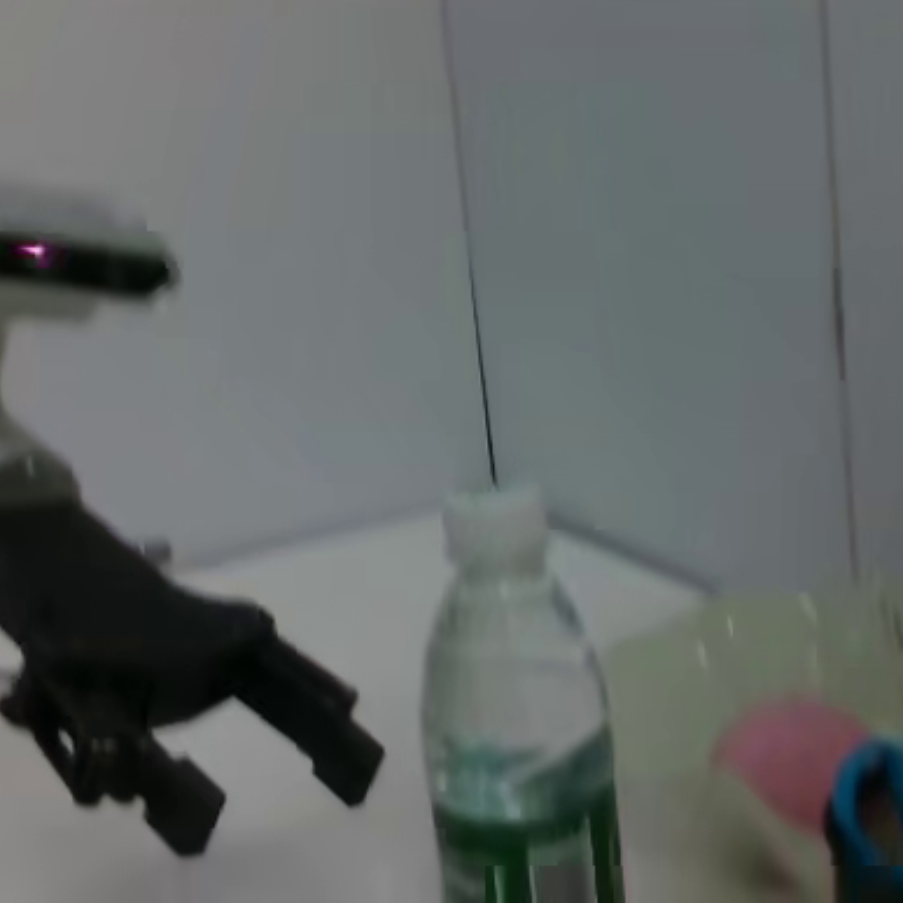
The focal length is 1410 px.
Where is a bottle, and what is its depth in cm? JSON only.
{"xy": [519, 740], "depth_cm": 42.6}
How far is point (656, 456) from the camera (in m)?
0.841
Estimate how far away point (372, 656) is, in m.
0.784
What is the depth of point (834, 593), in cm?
65.9
